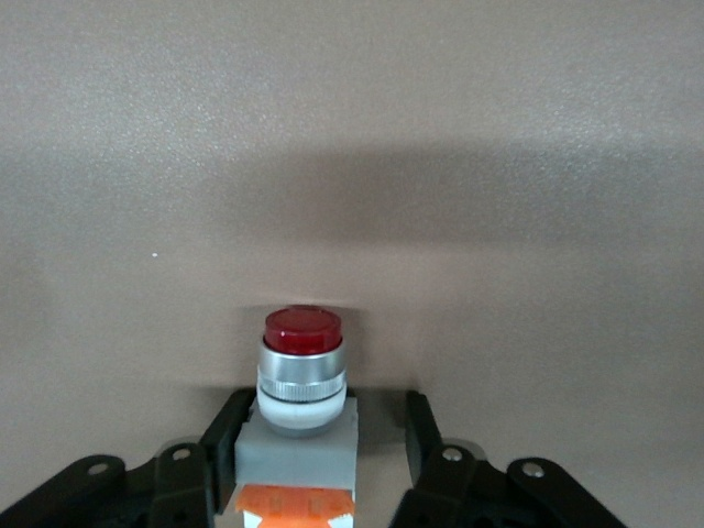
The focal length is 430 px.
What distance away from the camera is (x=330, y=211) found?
13.7 centimetres

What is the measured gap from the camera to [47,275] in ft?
0.457

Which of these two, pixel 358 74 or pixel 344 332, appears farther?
pixel 344 332

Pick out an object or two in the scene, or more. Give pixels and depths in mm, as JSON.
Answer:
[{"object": "red button", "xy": [303, 329], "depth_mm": 126}]

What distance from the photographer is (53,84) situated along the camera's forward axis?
0.125m

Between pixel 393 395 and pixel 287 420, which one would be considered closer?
pixel 287 420

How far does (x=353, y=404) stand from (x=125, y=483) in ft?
0.232

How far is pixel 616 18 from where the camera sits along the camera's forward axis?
0.125 metres

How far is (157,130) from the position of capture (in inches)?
5.08

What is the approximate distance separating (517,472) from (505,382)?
5.2 centimetres

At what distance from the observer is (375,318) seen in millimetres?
146

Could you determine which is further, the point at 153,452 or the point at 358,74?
the point at 153,452

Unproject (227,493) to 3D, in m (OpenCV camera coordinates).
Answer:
(-0.039, 0.068, 0.128)

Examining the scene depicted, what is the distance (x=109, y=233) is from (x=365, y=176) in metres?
0.084

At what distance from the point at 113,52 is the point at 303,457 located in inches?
5.14

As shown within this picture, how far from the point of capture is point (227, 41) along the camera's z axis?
0.124 m

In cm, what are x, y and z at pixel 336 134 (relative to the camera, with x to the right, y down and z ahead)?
(-0.6, -4.1, 13.1)

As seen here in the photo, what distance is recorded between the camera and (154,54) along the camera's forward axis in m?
0.124
